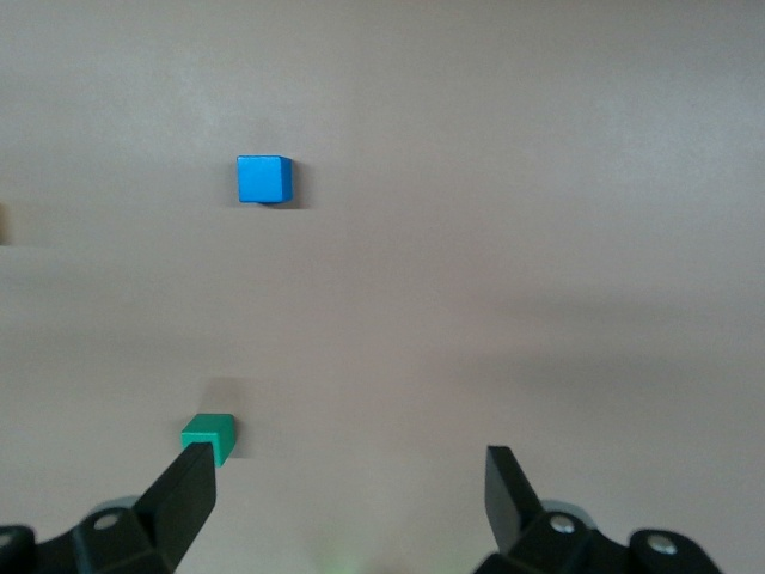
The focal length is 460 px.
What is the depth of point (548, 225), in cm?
55.0
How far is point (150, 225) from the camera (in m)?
0.562
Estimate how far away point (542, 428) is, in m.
0.606
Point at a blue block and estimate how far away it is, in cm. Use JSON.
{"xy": [264, 173], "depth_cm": 49.8}
